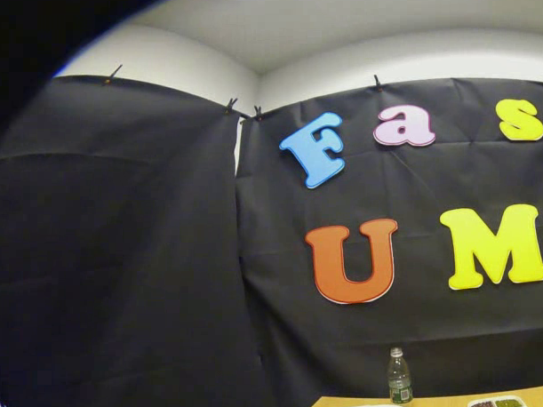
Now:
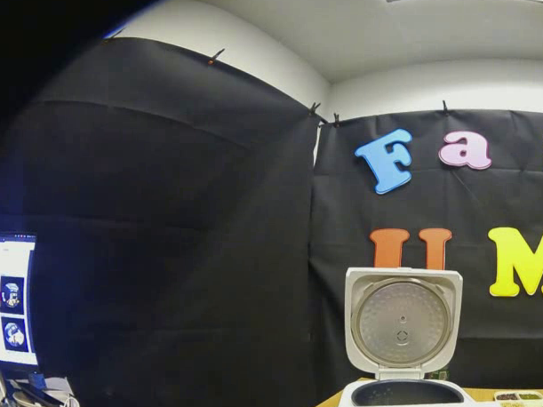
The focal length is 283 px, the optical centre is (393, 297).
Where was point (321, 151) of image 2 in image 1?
[243, 150]
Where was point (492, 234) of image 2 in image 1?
[445, 218]
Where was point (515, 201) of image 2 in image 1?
[467, 178]
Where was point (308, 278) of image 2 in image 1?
[246, 295]
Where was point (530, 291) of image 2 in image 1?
[495, 279]
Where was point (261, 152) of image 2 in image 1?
[174, 164]
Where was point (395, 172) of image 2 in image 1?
[326, 162]
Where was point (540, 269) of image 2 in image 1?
[505, 253]
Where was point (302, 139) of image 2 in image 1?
[220, 141]
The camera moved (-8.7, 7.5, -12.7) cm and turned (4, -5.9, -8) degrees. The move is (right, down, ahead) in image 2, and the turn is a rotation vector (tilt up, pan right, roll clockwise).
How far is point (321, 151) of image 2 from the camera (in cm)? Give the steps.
In image 1: (243, 150)
Lens distortion: too large to triangulate
Estimated depth ≈ 112.5 cm
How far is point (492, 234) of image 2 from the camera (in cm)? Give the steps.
In image 1: (445, 218)
Lens distortion: too large to triangulate
Estimated depth ≈ 101.5 cm
